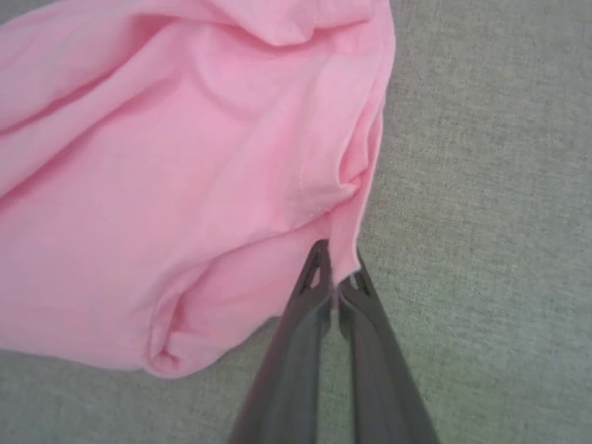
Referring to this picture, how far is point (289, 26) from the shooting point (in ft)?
0.379

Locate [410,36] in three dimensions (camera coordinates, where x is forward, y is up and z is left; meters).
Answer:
(0.128, 0.081, -0.050)

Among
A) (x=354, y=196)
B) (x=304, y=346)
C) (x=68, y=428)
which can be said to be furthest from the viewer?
(x=68, y=428)

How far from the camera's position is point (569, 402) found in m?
0.090

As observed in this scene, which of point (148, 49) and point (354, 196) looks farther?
point (148, 49)

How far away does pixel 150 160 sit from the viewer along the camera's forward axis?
12.4cm

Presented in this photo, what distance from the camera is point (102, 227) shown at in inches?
4.85

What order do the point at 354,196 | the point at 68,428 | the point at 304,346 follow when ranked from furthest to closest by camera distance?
the point at 68,428
the point at 354,196
the point at 304,346

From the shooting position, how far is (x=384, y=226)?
0.368 ft

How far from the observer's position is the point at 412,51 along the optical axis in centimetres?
12.6

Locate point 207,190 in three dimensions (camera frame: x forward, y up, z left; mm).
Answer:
(116, 12, 33)

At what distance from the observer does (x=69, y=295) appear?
0.120 metres

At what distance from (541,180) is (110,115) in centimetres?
17.1

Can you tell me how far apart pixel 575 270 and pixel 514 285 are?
0.022m

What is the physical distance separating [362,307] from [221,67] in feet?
0.348

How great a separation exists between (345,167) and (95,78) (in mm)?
108

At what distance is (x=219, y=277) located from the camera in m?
0.112

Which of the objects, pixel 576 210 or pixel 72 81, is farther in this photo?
pixel 72 81

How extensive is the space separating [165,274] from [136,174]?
44mm

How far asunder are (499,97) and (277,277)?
4.46 inches

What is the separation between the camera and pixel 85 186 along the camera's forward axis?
0.417 ft

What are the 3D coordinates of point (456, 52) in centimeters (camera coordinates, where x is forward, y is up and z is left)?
(12.3, 7.3, -6.9)
